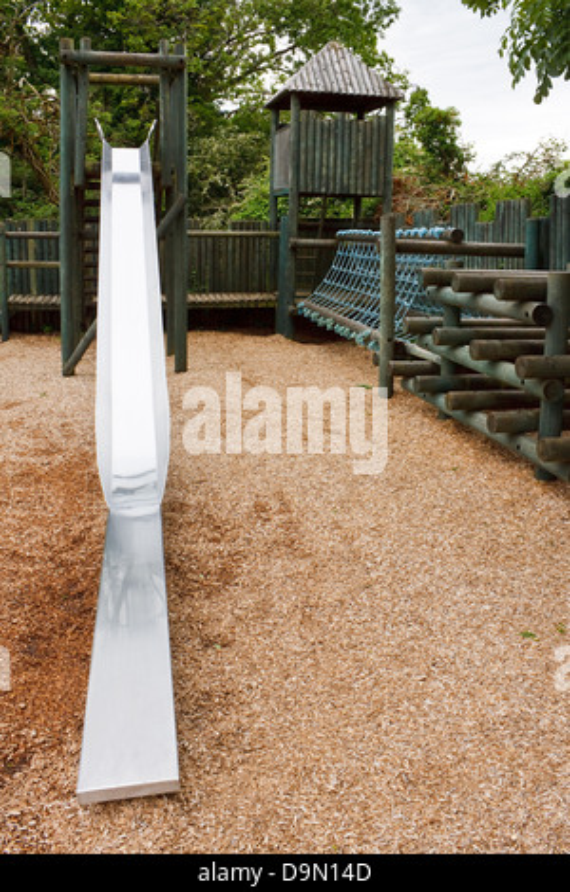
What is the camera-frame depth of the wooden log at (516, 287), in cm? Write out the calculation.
Edge pixels: (493, 289), (547, 289)
Physical size across the line of sight: about 33.7 cm
Size in the image = 547 - 493 = 54 px
Focal length: about 880 px
Depth = focal length * physical size / size in the image = 880 * 33.7 / 54 = 549.2 cm
